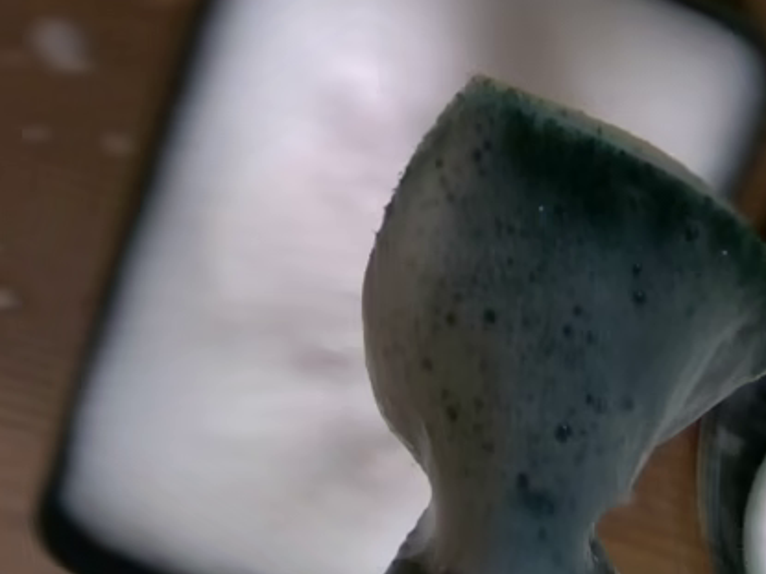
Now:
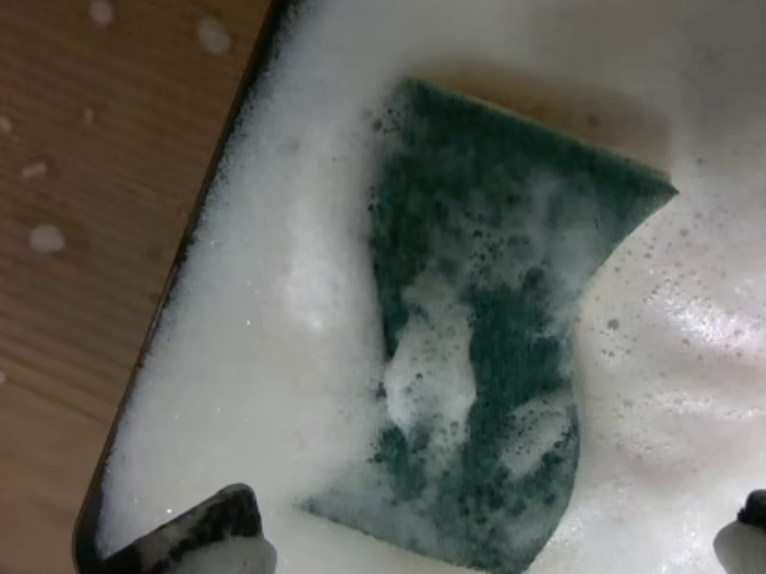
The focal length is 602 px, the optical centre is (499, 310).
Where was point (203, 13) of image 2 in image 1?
[110, 127]
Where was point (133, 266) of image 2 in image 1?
[69, 312]
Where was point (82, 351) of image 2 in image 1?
[32, 382]
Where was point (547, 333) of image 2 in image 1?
moved
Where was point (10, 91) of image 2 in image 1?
out of view
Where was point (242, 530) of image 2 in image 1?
on the gripper
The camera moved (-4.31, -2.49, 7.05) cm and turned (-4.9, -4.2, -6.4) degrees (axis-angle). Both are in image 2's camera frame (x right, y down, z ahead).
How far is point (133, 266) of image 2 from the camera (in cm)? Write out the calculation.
Match in image 1: (69, 312)
Lens distortion: small
With the camera's turn undone = (69, 312) rotated by (4.9, 4.2, 6.4) degrees = (135, 218)
Parallax in y = 218 - 266 = -48 px
Pixels from centre = 218 - 310 = -92 px
Depth = (focal length * move down - pixels from centre * move ahead) / parallax = (602 * (-2.49) - (-92) * 7.05) / (-48) = (-1498.98 - (-648.6)) / (-48) = -850.38 / (-48) = 17.7 cm
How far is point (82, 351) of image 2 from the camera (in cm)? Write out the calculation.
Match in image 1: (32, 382)
Lens distortion: too large to triangulate
Depth: about 18.6 cm
